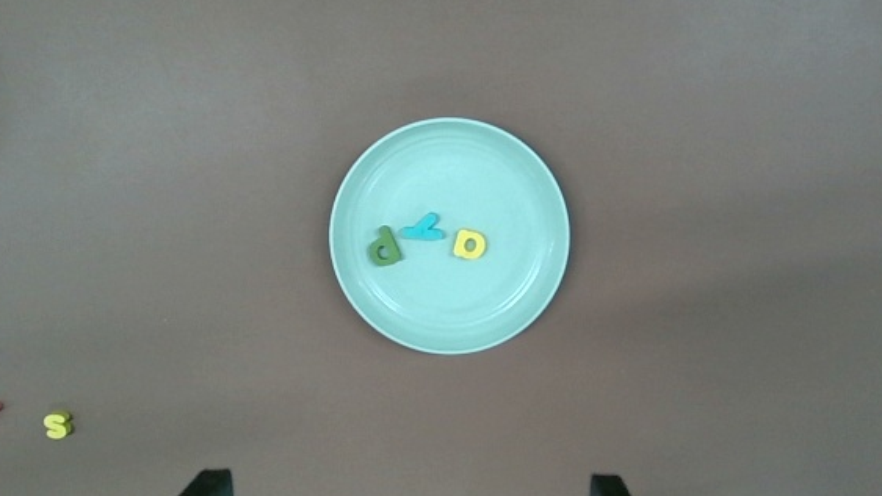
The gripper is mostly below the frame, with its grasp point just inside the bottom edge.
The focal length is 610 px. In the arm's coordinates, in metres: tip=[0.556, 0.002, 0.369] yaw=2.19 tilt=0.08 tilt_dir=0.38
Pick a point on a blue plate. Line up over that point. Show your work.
Blue plate: at (450, 233)
Going straight down, the gripper lands at: (447, 254)
Gap right in the image ≈ 0.003 m
Gap up in the image ≈ 0.019 m
Image right, in the arm's axes = (cos(yaw), sin(yaw)) = (cos(2.19), sin(2.19)) = (-0.580, 0.814)
Image up, in the arm's axes = (-sin(yaw), cos(yaw)) = (-0.814, -0.580)
Move = gap right × image right + gap up × image up = 0.003 × (-0.580, 0.814) + 0.019 × (-0.814, -0.580) = (-0.017, -0.009) m
New position = tip + move = (0.556, 0.002) + (-0.017, -0.009) = (0.539, -0.007) m
Distance to move = √((-0.017)² + (-0.009)²) = 0.019 m
Lined up before the move (within 0.02 m)? 0.019 < 0.02, so yes
